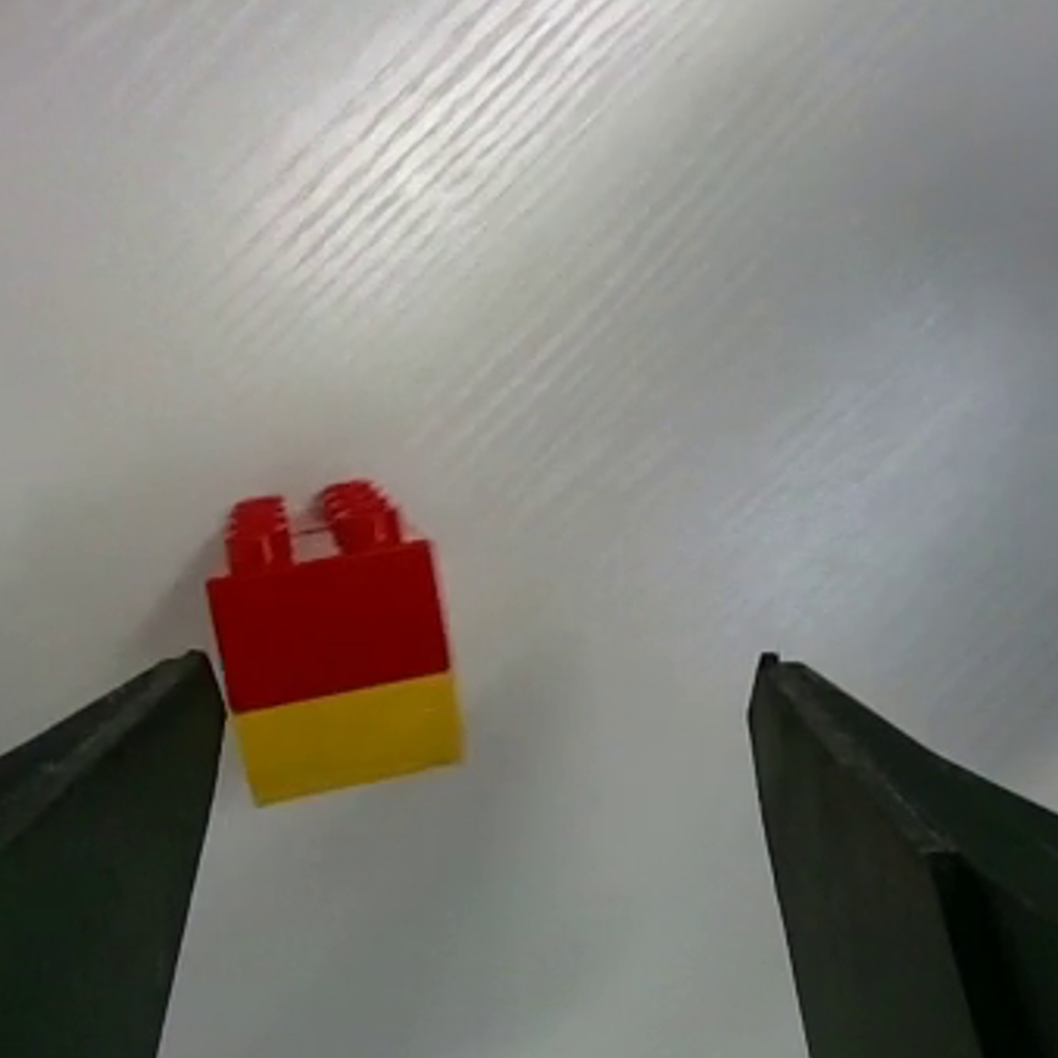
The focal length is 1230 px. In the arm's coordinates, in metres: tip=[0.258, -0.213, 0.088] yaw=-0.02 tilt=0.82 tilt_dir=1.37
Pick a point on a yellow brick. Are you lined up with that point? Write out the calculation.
Yellow brick: pixel (376, 734)
Where the gripper would land if it went straight down: (455, 654)
Offset right in the picture ≈ -0.011 m
Offset up in the picture ≈ -0.011 m
Picture right, in the arm's axes = (cos(yaw), sin(yaw)) = (cos(-0.02), sin(-0.02)) = (1.000, -0.020)
Picture up, in the arm's axes = (-sin(yaw), cos(yaw)) = (0.020, 1.000)
Move = offset right × picture right + offset up × picture up = -0.011 × (1.000, -0.020) + (-0.011) × (0.020, 1.000) = (-0.011, -0.011) m
Goal = tip + move = (0.258, -0.213) + (-0.011, -0.011) = (0.247, -0.224) m
Distance to move = √((-0.011)² + (-0.011)²) = 0.016 m
Lined up (within 0.02 m)? 0.016 < 0.02, so yes
